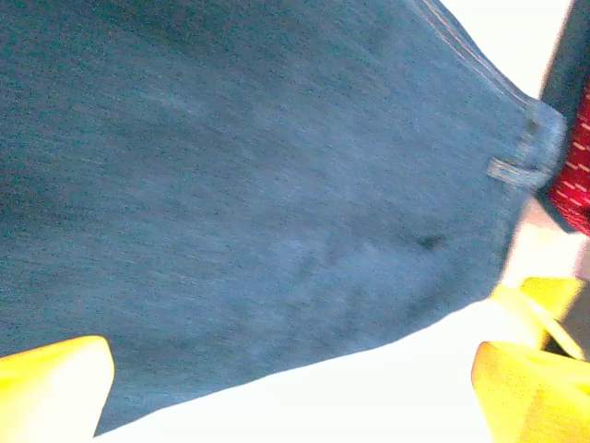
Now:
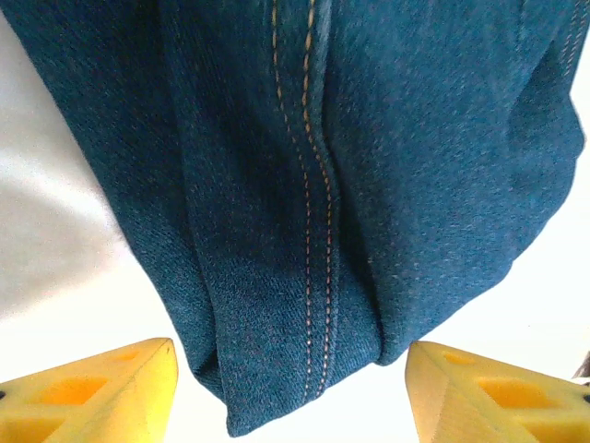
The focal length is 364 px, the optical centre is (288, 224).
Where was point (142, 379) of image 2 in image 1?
on the gripper
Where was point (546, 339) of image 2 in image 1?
[441, 424]
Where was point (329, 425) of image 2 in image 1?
out of view
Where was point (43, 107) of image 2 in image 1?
out of view
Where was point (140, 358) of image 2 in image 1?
on the gripper
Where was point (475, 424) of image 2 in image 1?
on the gripper
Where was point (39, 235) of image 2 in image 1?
out of view
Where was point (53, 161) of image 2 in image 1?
out of view
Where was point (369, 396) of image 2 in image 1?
out of view
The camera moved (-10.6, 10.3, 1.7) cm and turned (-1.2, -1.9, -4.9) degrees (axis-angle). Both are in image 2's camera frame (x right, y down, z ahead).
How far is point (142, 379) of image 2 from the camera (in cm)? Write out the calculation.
Match in image 1: it moves with the camera, so can't triangulate
Depth by eye ≈ 7.4 cm
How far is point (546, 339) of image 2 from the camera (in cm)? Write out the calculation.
Match in image 1: (441, 424)
Lens distortion: small
With the camera's turn undone = (441, 424) rotated by (1.2, 1.9, 4.9) degrees = (436, 430)
Parallax in x = 436 - 546 = -110 px
Pixels from centre = 436 - 288 = 148 px
Depth = (focal length * move right - pixels from centre * move ahead) / parallax = (364 * (-10.6) - 148 * 1.7) / (-110) = (-3858.4 - 251.6) / (-110) = -4110 / (-110) = 37.4 cm
